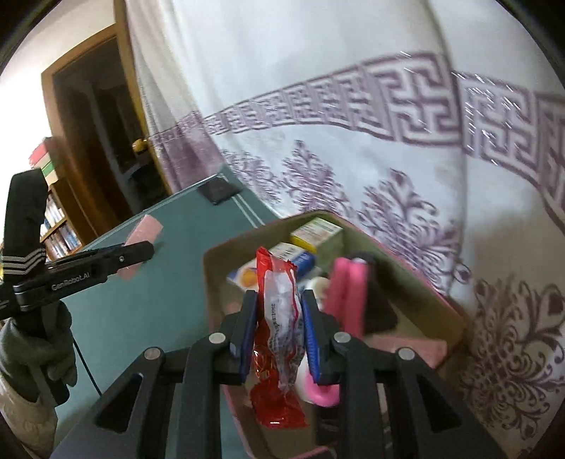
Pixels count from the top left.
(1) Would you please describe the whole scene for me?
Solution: A gripper with dark jaws is positioned over an open container holding assorted items, including a shiny red packet and something bright pink. The container sits on a dark green surface beside a patterned curtain, with another black gripper on the left. A doorway and some shelves are visible in the background.
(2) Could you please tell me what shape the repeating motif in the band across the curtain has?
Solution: It is an angular, maze-like pattern made of squared spirals.
(3) What margin of depth does the spot at (318, 208) have over the spot at (416, 196)? (Unit: meters)
Solution: 0.187 metres
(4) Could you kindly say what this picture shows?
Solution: It shows a robotic or hand-held gripper at a container of mixed small items on a green tabletop, next to a patterned curtain.
(5) I'm trying to figure out if the red snack packet @ (277, 318) or the patterned white curtain @ (353, 124) is closer to the camera. Which?
Solution: The red snack packet
(6) Given the spot @ (143, 230) and the spot at (409, 226), return the one farther from the camera.
Solution: The spot @ (143, 230)
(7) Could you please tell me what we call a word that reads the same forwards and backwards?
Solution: A palindrome
(8) If you measured straight from the spot @ (143, 230) to the red snack packet @ (277, 318) with a ruler, what would you get? (Unit: meters)
Solution: 0.160 metres
